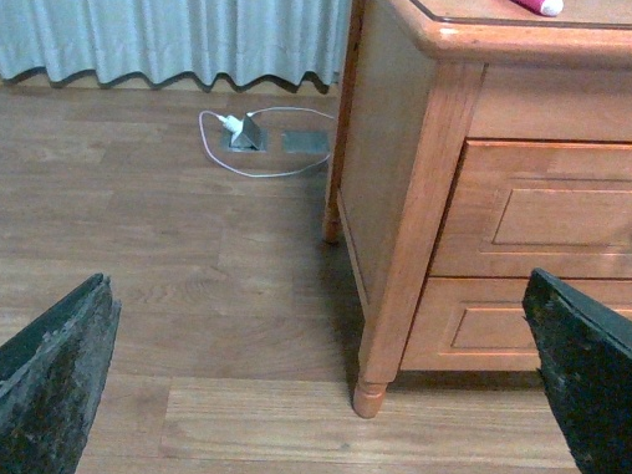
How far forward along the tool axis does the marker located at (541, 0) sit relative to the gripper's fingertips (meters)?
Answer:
The marker located at (541, 0): 0.301 meters.
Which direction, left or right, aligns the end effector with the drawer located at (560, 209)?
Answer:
Should be right.
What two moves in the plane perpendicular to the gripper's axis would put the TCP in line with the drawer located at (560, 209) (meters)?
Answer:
The gripper should go 0.255 meters right and 0.166 meters down.
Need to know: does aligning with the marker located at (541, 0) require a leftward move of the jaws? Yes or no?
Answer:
no
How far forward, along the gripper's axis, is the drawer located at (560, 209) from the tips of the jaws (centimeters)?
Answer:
Approx. 29.8 centimeters.
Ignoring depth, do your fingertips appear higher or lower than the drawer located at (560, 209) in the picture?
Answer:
The fingertips are lower in the picture.
